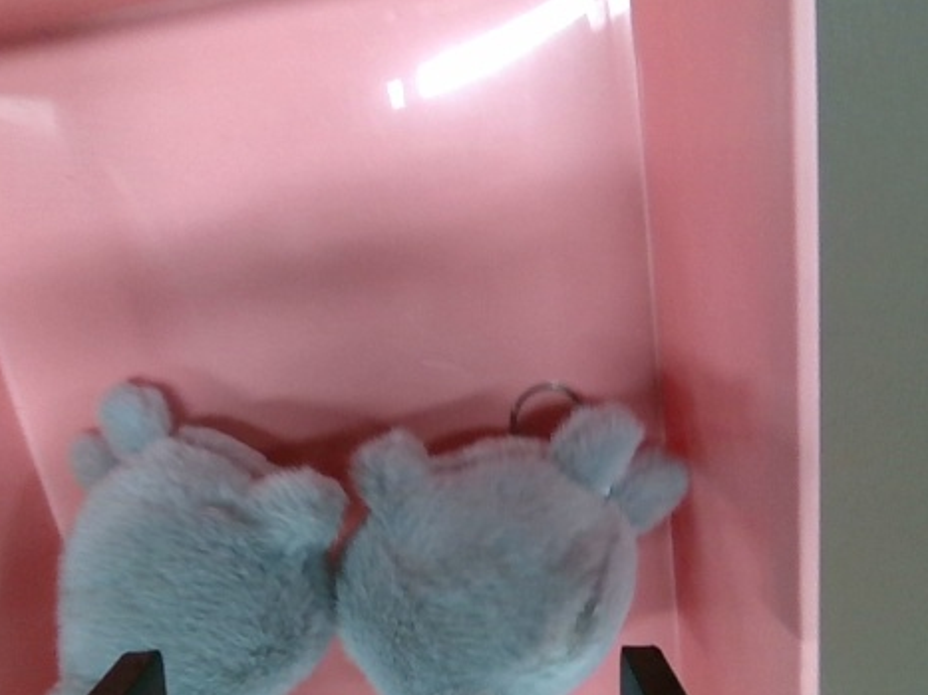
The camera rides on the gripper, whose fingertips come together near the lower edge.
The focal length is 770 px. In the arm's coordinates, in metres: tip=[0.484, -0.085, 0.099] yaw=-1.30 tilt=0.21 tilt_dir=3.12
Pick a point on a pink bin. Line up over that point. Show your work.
Pink bin: at (344, 171)
Spot straight below the gripper: (414, 539)
Error right in the image ≈ -0.024 m
Error up in the image ≈ 0.096 m
Image right, in the arm's axes = (cos(yaw), sin(yaw)) = (cos(-1.30), sin(-1.30)) = (0.267, -0.964)
Image up, in the arm's axes = (-sin(yaw), cos(yaw)) = (0.964, 0.267)
Move = error right × image right + error up × image up = -0.024 × (0.267, -0.964) + 0.096 × (0.964, 0.267) = (0.086, 0.049) m
Target = tip + move = (0.484, -0.085) + (0.086, 0.049) = (0.570, -0.036) m
Length of the move = √(0.086² + 0.049²) = 0.099 m
Lined up before the move (within 0.02 m)? 0.099 ≥ 0.02, so no
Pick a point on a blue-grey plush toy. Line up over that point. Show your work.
Blue-grey plush toy: at (489, 566)
Spot straight below the gripper: (414, 539)
Error right in the image ≈ 0.021 m
Error up in the image ≈ -0.004 m
Image right, in the arm's axes = (cos(yaw), sin(yaw)) = (cos(-1.30), sin(-1.30)) = (0.267, -0.964)
Image up, in the arm's axes = (-sin(yaw), cos(yaw)) = (0.964, 0.267)
Move = error right × image right + error up × image up = 0.021 × (0.267, -0.964) + (-0.004) × (0.964, 0.267) = (0.002, -0.021) m
Target = tip + move = (0.484, -0.085) + (0.002, -0.021) = (0.486, -0.106) m
Length of the move = √(0.002² + (-0.021)²) = 0.021 m
Lined up before the move (within 0.02 m)? 0.021 ≥ 0.02, so no
